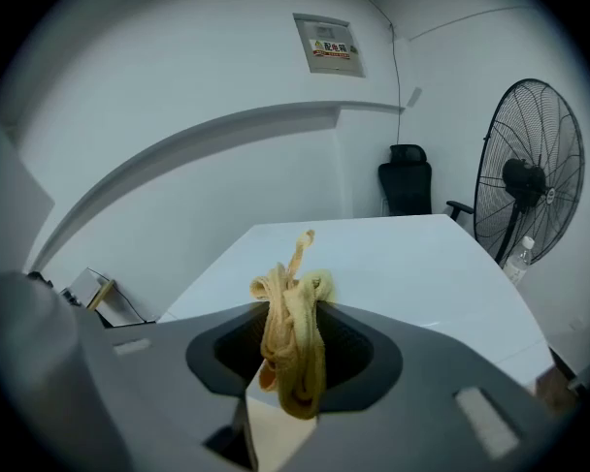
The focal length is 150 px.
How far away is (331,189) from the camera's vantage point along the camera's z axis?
44.92 inches

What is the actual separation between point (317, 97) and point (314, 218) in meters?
0.878

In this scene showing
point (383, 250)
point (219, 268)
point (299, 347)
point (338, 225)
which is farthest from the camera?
point (338, 225)

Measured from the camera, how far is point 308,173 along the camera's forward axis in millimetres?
1043

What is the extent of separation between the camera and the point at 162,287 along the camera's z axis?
3.548 ft

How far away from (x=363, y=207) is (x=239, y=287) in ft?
3.996

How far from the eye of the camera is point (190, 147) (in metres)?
0.750

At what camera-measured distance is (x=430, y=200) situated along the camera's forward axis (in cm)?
99.1

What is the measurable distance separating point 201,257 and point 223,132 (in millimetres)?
948

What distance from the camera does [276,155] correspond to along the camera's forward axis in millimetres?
931

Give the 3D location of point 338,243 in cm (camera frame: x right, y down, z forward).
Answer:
(7.1, 1.3, 23.8)

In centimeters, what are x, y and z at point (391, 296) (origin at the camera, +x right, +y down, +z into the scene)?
(10.2, 6.4, 13.3)

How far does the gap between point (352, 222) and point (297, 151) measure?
884mm

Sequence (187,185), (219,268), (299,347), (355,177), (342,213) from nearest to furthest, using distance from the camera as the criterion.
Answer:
(299,347), (219,268), (187,185), (355,177), (342,213)

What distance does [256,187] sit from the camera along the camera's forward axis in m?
0.988

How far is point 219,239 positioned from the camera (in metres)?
1.067

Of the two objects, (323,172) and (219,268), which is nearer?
(219,268)

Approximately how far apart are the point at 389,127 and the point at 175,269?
217.4 cm

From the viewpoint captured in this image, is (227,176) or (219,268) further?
(227,176)

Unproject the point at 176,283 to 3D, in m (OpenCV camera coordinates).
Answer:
(-1.090, 0.442, 1.105)

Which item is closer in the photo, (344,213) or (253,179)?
(253,179)

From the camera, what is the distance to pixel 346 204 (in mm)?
1191

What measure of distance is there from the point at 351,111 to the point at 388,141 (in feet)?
1.340
